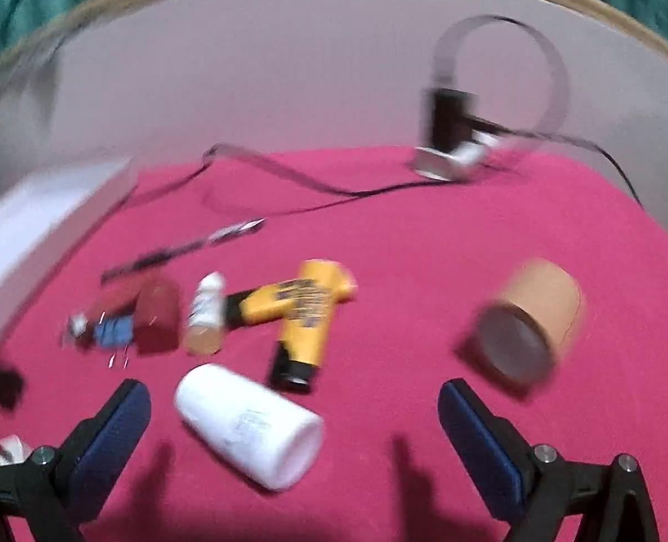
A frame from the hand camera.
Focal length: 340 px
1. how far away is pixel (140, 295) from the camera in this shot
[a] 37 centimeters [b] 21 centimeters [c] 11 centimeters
[b]
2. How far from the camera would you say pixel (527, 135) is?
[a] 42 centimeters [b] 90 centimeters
[a]
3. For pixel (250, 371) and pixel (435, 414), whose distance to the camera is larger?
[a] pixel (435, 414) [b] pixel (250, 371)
[b]
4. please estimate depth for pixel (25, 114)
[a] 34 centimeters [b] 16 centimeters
[a]
